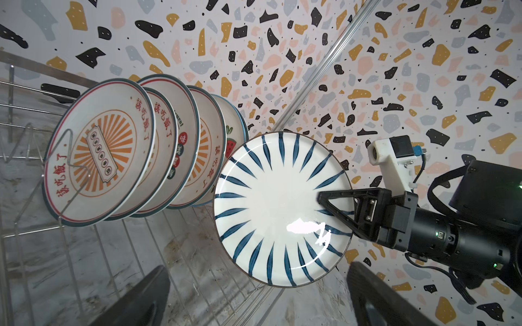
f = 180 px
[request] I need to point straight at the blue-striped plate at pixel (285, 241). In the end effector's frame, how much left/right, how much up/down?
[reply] It's 4.2cm right and 11.2cm down.
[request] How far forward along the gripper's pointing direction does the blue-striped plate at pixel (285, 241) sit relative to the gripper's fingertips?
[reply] Roughly 13.0cm.
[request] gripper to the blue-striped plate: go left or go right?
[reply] I'm going with right.
